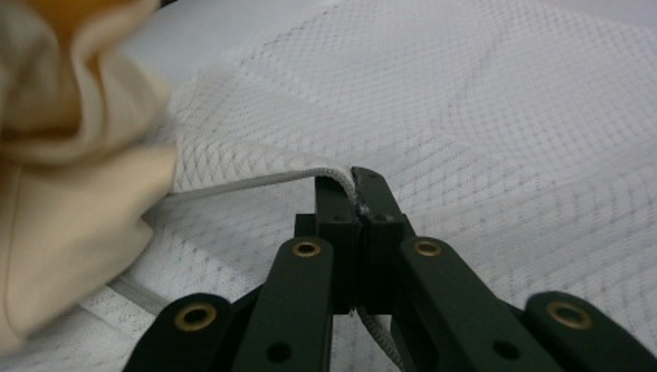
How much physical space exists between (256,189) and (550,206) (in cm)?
12.7

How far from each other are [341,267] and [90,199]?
9.6cm

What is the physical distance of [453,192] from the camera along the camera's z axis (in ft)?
0.507

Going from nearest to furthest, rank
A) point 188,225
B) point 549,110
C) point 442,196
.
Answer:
1. point 188,225
2. point 442,196
3. point 549,110

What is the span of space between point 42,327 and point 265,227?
2.74 inches

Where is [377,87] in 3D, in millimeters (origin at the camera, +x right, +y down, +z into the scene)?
(30, -59, 203)

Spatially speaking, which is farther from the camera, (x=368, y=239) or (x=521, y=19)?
(x=521, y=19)

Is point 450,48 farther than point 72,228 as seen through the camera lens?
Yes

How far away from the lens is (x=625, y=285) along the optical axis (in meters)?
0.125

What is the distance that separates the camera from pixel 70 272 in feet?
0.329

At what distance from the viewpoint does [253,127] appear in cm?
18.3

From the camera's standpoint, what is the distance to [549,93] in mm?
197

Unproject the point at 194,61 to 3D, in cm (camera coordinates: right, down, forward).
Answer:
(-9.2, -8.5, 23.0)

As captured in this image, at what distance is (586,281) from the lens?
123 millimetres

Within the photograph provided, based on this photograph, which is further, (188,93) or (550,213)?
(188,93)

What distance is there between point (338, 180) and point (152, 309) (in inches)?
2.60

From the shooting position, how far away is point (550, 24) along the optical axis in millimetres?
249

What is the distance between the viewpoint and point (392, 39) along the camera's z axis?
0.788 ft

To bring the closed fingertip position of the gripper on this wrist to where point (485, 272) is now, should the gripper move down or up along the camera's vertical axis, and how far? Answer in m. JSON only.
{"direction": "down", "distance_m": 0.022}

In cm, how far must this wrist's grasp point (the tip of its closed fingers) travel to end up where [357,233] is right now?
3.1

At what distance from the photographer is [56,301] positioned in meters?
0.097

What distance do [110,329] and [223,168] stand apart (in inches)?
2.40

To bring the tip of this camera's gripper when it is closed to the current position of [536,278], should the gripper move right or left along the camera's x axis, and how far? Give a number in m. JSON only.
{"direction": "right", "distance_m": 0.063}

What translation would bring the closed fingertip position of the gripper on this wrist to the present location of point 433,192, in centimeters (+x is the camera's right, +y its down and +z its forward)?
(4.0, -0.3, 4.3)

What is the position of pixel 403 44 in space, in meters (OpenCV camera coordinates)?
(0.053, -0.099, 0.236)

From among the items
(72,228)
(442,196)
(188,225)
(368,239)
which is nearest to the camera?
(368,239)

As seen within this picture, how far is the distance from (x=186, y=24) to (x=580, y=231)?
0.960ft
